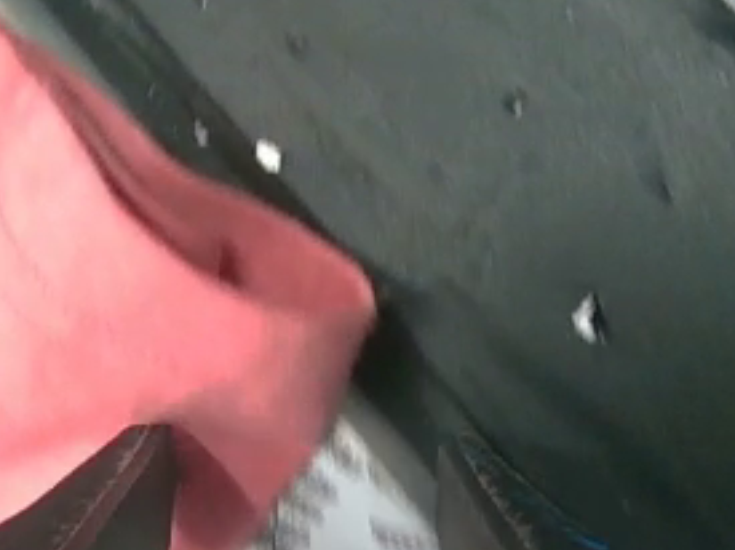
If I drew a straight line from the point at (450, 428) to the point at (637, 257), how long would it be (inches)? 1.3in
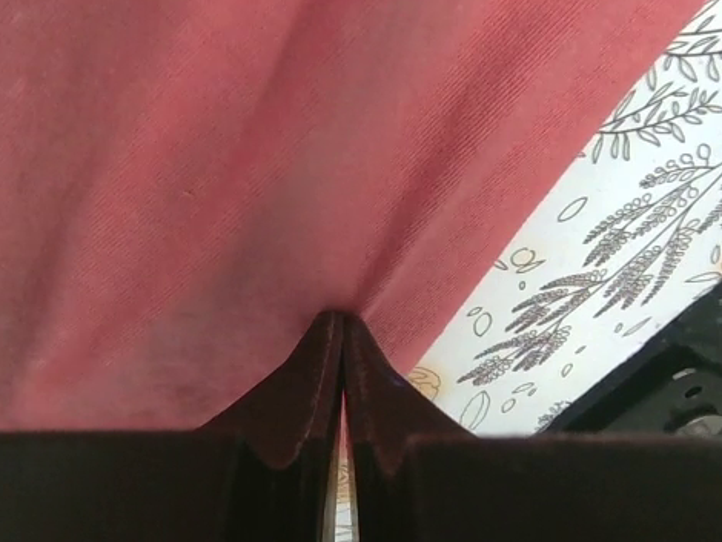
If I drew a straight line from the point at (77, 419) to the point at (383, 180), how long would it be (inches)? 3.7in
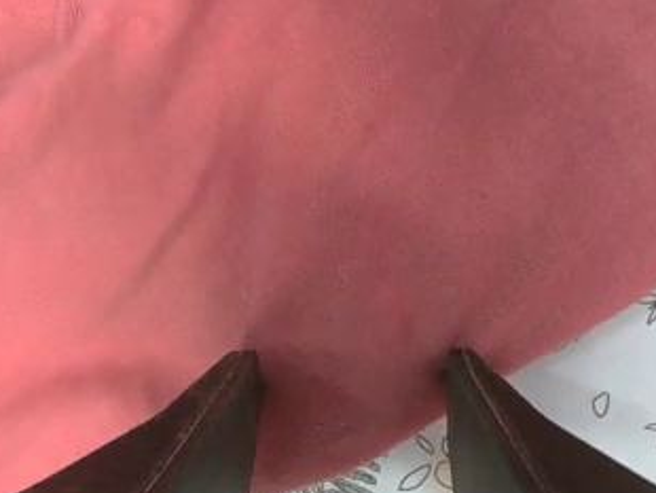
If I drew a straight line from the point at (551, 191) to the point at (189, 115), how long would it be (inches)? 2.4in
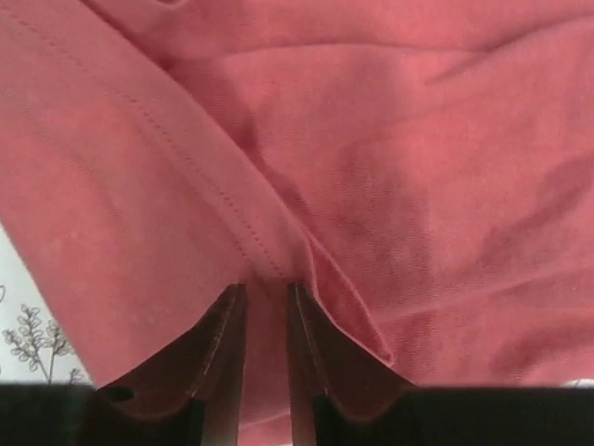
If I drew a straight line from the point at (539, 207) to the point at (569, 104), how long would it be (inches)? 1.1in
